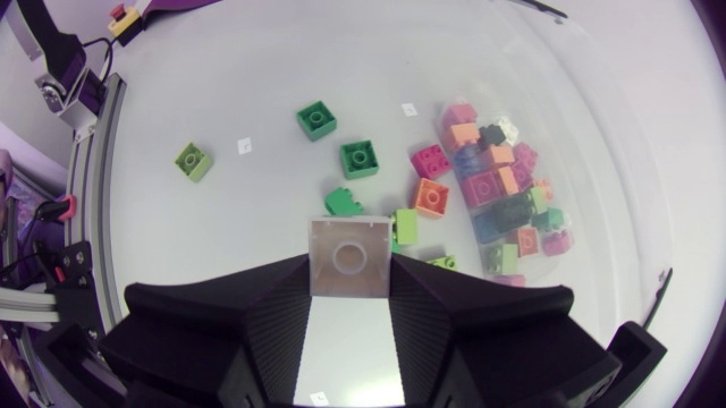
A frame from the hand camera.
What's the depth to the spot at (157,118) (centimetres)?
27.1 cm

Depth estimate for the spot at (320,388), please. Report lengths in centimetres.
19.9 cm

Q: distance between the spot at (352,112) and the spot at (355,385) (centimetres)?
29.8 cm

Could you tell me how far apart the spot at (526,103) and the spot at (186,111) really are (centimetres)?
50.5 cm

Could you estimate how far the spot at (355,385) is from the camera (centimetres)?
20.3 cm

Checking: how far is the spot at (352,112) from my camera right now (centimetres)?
29.1 cm

